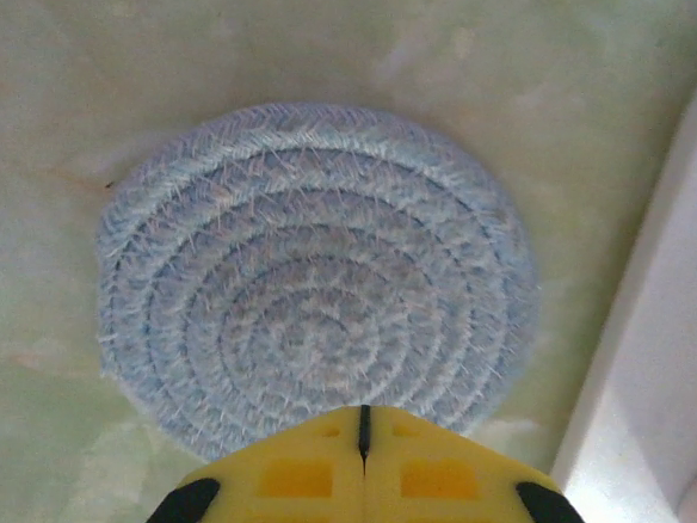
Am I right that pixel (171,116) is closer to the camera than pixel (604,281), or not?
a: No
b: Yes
b
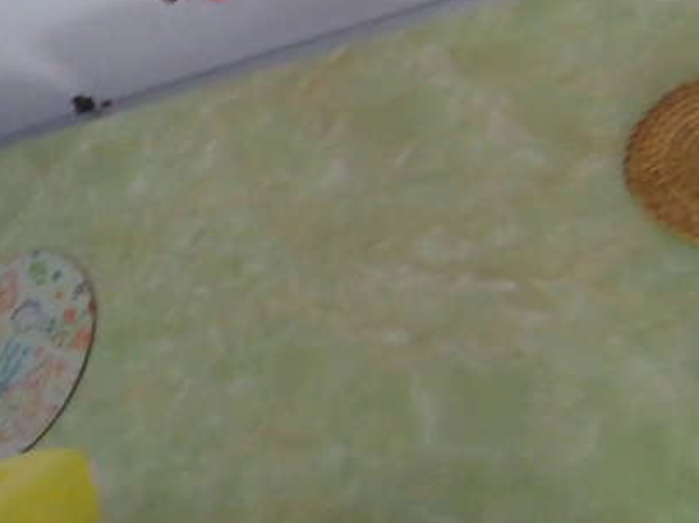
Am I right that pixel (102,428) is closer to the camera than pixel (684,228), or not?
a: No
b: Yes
a
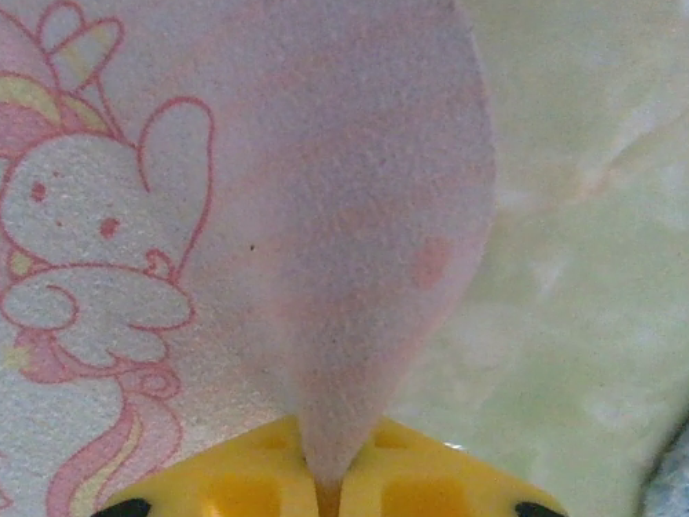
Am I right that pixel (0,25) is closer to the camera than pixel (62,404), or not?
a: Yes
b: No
a
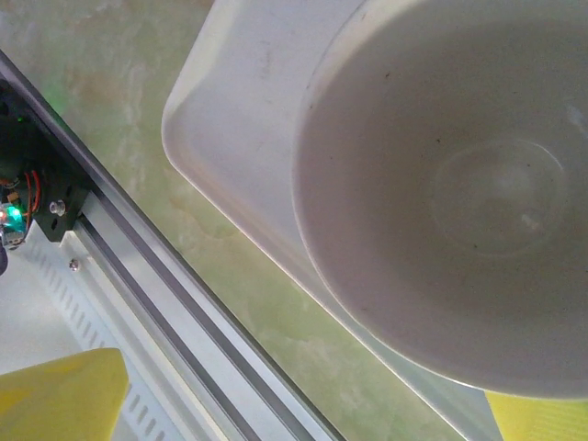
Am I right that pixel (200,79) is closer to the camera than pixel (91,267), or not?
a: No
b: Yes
b
